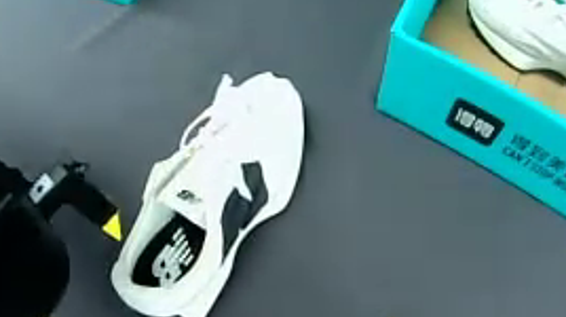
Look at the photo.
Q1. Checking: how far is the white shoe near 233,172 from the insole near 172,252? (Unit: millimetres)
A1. Just about 102mm.

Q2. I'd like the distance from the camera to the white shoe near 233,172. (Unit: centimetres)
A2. It's roughly 42cm from the lens.

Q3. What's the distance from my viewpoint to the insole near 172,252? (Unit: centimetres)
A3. Approximately 44cm.

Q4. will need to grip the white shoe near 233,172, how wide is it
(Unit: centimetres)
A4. It measures about 11cm.

